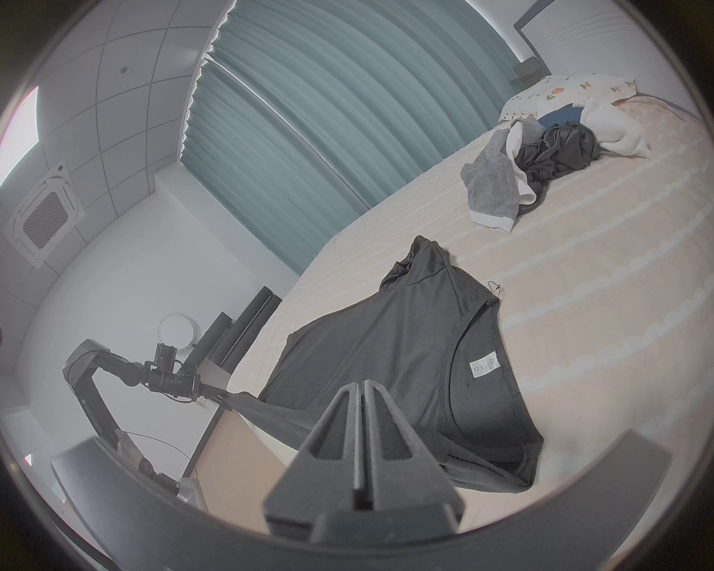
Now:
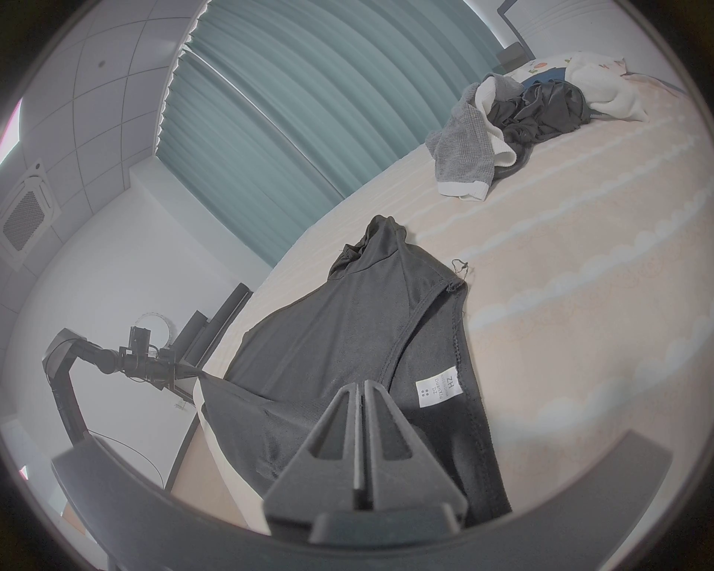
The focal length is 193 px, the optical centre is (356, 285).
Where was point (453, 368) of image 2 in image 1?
[493, 352]
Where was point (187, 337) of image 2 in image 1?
[212, 337]
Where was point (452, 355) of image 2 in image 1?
[492, 345]
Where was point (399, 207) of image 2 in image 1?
[435, 228]
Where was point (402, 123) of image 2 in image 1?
[425, 136]
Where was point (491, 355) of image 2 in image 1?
[516, 344]
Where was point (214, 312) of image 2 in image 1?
[238, 314]
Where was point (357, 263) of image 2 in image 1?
[406, 277]
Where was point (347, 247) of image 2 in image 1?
[397, 263]
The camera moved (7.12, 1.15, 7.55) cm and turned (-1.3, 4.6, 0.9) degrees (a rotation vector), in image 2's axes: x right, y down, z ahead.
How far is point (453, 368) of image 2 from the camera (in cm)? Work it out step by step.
In image 1: (493, 352)
Lens distortion: too large to triangulate
Estimated depth ≈ 11.5 cm
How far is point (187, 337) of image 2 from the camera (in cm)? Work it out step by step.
In image 1: (212, 337)
Lens distortion: too large to triangulate
Estimated depth ≈ 176.2 cm
